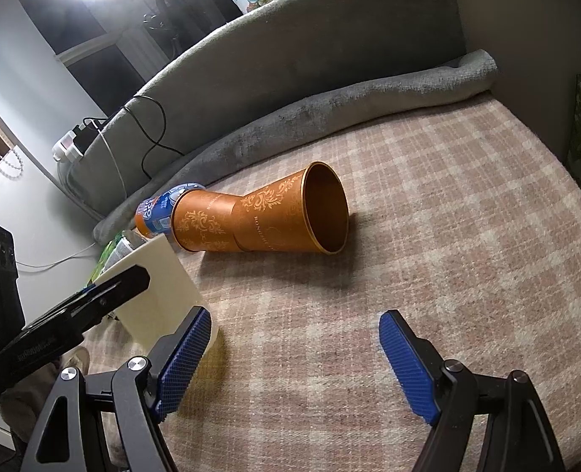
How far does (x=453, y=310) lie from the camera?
0.135 m

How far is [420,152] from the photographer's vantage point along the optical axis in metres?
0.228

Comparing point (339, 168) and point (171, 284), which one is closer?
point (171, 284)

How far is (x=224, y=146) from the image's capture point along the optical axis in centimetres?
35.3

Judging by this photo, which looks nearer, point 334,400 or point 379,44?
point 334,400

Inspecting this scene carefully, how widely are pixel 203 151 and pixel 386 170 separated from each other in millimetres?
277

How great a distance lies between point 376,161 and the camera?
0.251 m

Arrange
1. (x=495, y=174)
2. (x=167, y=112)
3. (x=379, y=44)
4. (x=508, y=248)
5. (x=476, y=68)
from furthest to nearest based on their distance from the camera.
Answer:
(x=167, y=112) → (x=379, y=44) → (x=476, y=68) → (x=495, y=174) → (x=508, y=248)

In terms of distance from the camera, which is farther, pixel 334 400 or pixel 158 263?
pixel 158 263

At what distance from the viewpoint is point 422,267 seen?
0.164 metres

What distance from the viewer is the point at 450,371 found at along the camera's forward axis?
64 millimetres

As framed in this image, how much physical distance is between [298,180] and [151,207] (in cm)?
24.6

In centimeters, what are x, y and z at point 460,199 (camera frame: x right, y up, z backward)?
(13.8, 3.1, -17.8)

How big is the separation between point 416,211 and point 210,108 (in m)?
0.315

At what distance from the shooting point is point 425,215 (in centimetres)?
18.7

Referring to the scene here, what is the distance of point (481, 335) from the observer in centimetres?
11.6

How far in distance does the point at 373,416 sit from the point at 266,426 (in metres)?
0.074

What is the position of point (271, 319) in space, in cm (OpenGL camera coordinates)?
(-1.5, -6.6, -19.7)

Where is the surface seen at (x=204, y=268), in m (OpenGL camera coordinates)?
(-0.097, -0.036, -0.281)

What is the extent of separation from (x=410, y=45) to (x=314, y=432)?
0.417m

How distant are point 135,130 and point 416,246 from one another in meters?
0.445

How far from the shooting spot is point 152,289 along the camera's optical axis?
0.517 feet

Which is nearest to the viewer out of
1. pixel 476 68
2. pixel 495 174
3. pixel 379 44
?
pixel 495 174
